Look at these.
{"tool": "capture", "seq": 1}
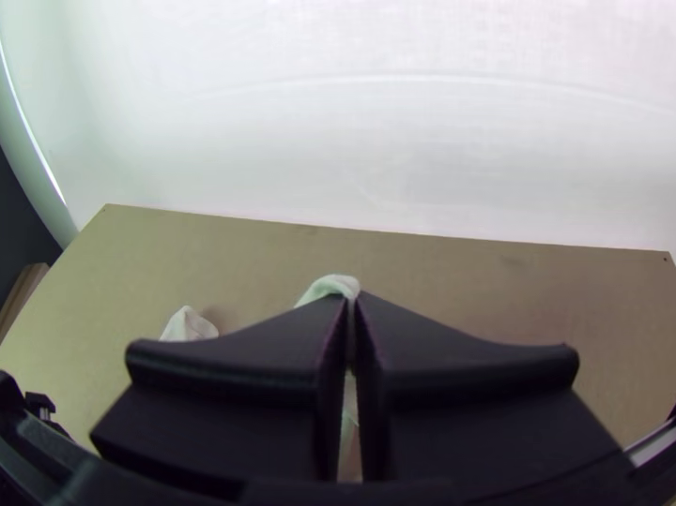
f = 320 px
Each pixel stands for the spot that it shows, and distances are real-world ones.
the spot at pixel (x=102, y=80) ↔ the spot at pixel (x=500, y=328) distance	75.9 centimetres
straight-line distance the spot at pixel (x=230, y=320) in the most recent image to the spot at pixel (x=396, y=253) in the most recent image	23.8 centimetres
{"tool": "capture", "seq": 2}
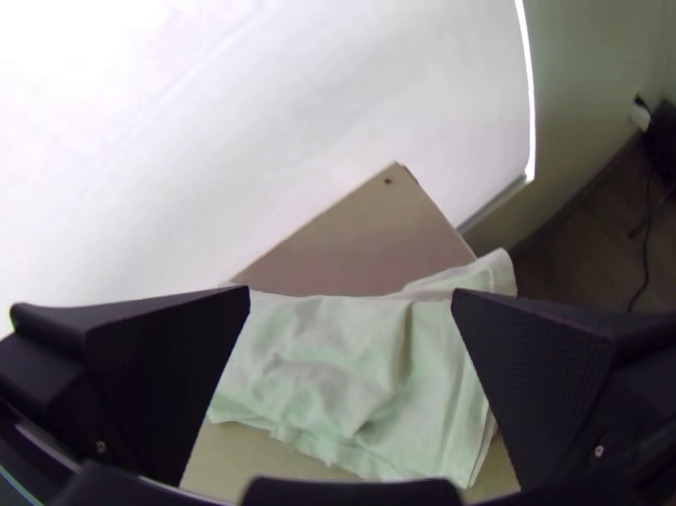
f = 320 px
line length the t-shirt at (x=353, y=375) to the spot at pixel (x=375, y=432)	4.8 centimetres
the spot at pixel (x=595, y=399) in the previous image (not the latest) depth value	23.5 centimetres
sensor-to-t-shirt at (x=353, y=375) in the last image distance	21.7 centimetres
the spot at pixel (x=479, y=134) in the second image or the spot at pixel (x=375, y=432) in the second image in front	the spot at pixel (x=375, y=432) in the second image
